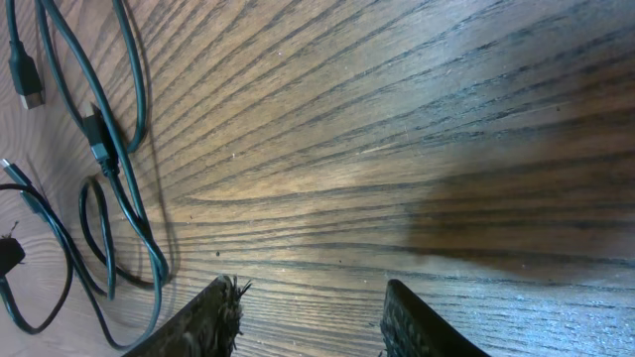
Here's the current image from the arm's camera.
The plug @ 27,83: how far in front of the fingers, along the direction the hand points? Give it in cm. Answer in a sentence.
Along the tool axis, the plug @ 27,83 sits beyond the tool tip by 16.1 centimetres.

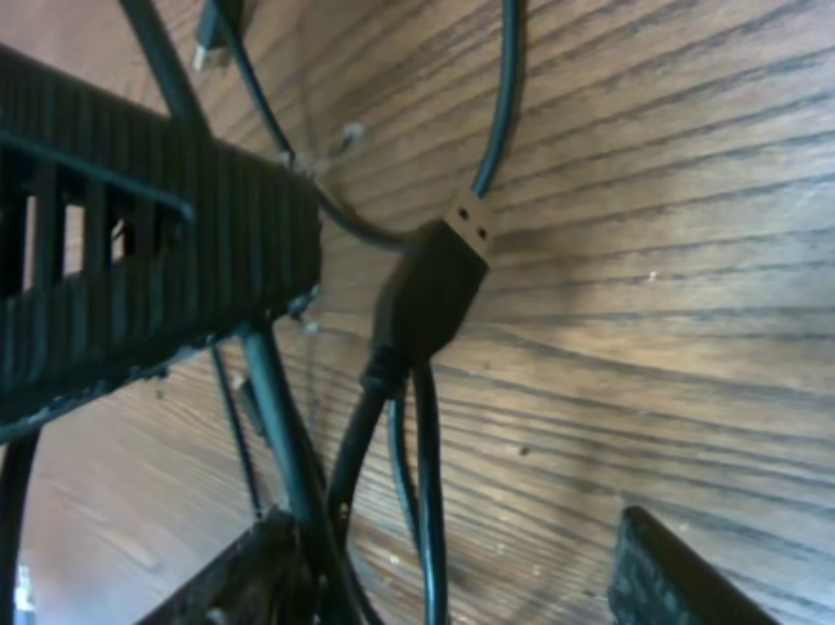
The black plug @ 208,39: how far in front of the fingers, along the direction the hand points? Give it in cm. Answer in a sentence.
Along the tool axis, the black plug @ 208,39 sits beyond the tool tip by 19.0 centimetres.

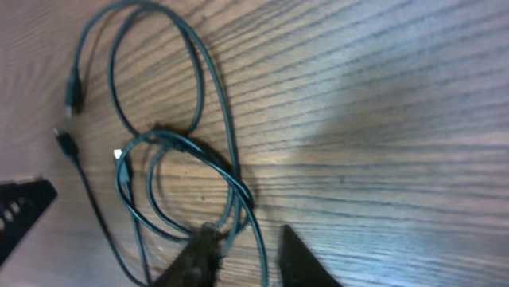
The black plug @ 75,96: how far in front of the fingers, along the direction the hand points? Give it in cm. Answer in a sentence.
Along the tool axis, the black plug @ 75,96 sits beyond the tool tip by 16.2 centimetres.

